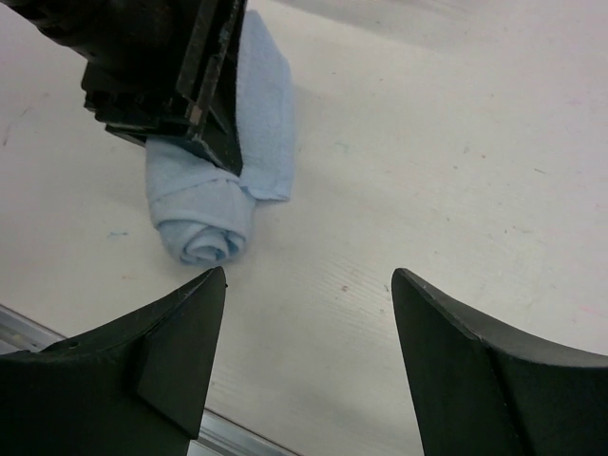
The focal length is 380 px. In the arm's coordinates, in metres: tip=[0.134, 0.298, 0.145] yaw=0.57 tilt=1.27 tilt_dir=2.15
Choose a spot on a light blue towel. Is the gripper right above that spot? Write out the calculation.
Light blue towel: pixel (201, 204)
Going straight down, the gripper lands at: (315, 328)
Gap right in the picture ≈ -0.067 m
Gap up in the picture ≈ 0.063 m
Picture right, in the arm's axes = (cos(yaw), sin(yaw)) = (cos(0.57), sin(0.57)) = (0.842, 0.540)
Picture up, in the arm's axes = (-sin(yaw), cos(yaw)) = (-0.540, 0.842)
Move = gap right × picture right + gap up × picture up = -0.067 × (0.842, 0.540) + 0.063 × (-0.540, 0.842) = (-0.090, 0.017) m
Target = tip + move = (0.134, 0.298) + (-0.090, 0.017) = (0.044, 0.315) m
Distance to move = √((-0.090)² + 0.017²) = 0.092 m
Lined up (within 0.02 m)? 0.092 ≥ 0.02, so no
